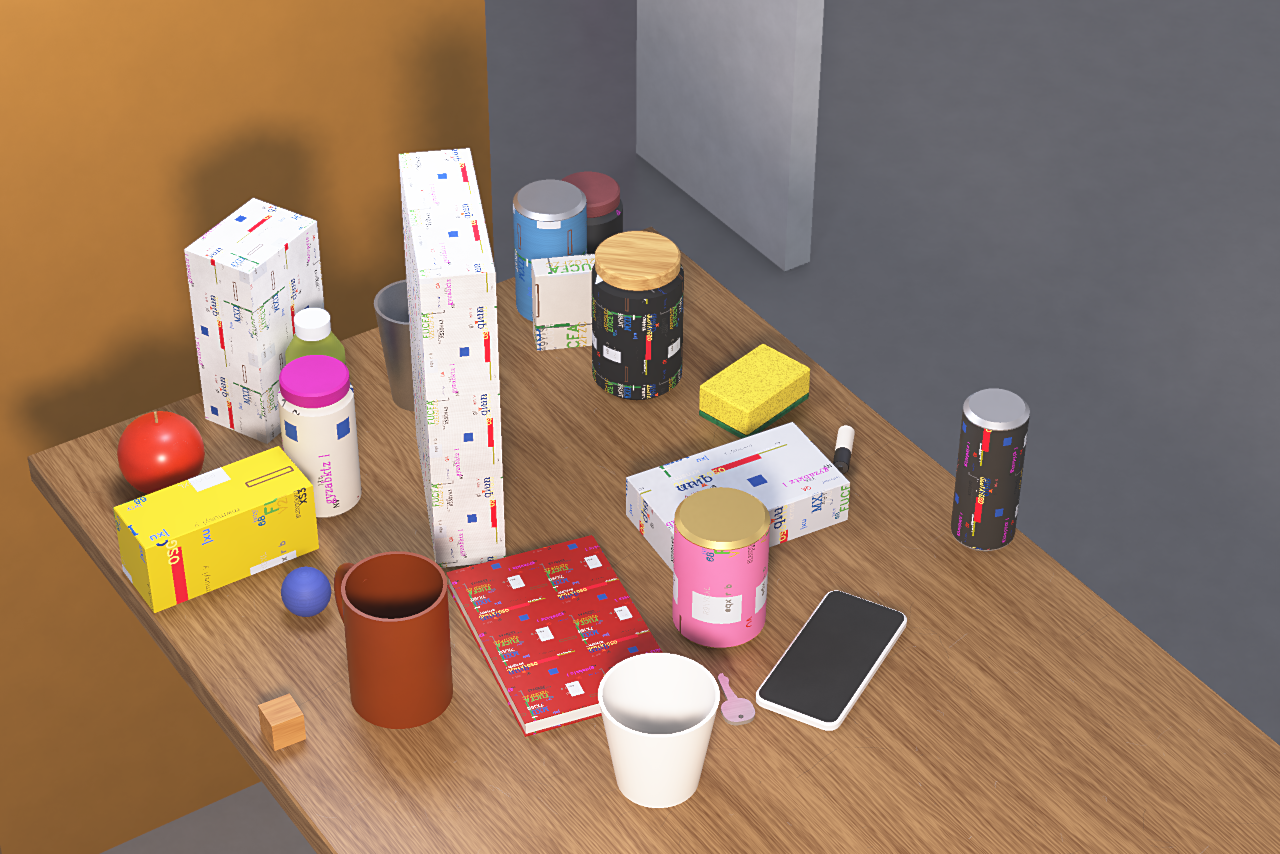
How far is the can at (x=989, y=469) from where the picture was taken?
Maybe 206 cm.

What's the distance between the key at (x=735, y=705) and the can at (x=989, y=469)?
About 29 cm.

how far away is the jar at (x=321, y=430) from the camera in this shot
Looks like 208 cm.

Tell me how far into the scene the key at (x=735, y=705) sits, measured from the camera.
The key at (x=735, y=705) sits about 197 cm away.

